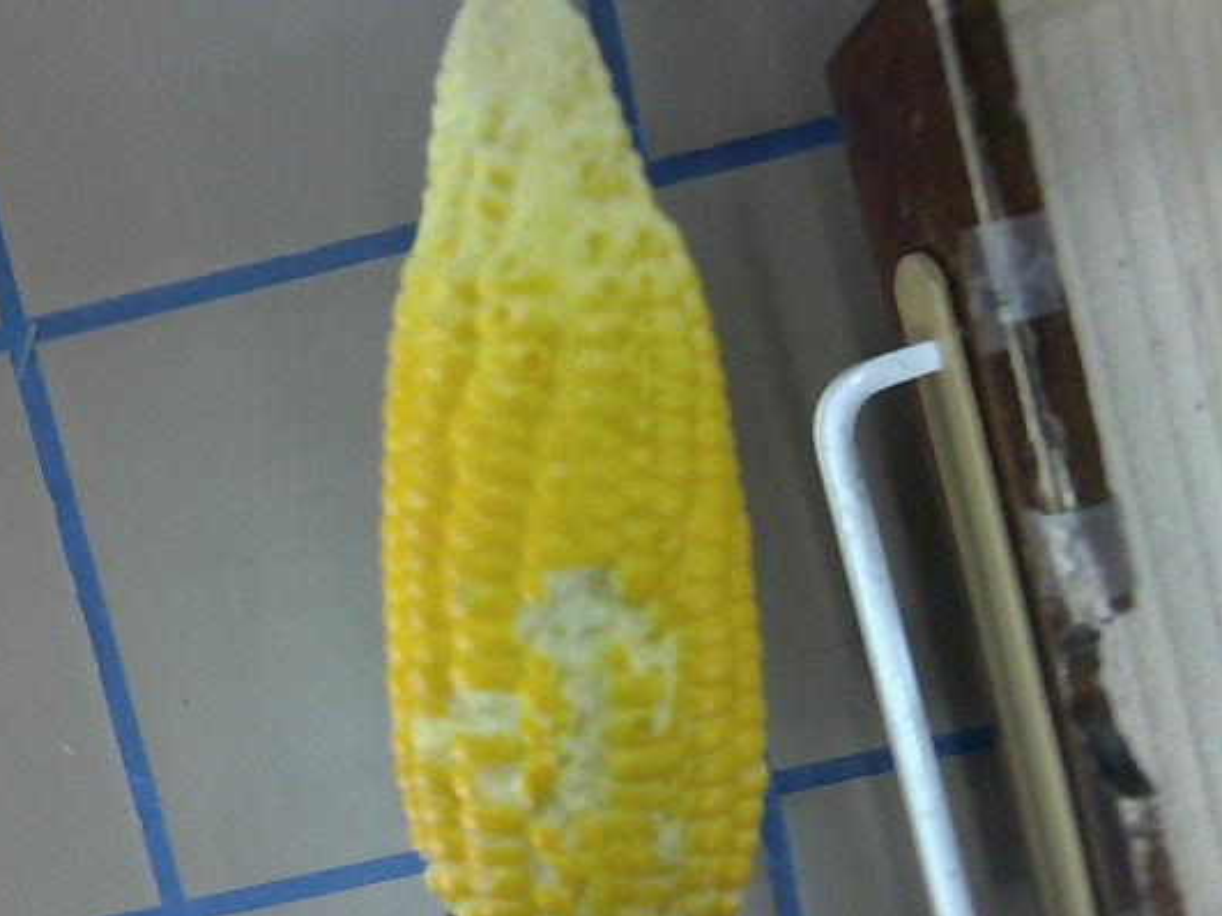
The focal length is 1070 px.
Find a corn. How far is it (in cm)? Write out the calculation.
Pixel: (571, 620)
Edges: (385, 561), (745, 541)
Size in the image = sqrt((745 - 385)^2 + (561 - 541)^2) = 361 px
True size: about 4.4 cm
Distance from the camera = focal length * true size / size in the image = 1070 * 4.4 / 361 = 13.0 cm
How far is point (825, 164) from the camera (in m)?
0.400
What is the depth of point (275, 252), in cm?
40.5
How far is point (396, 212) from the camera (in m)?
0.403
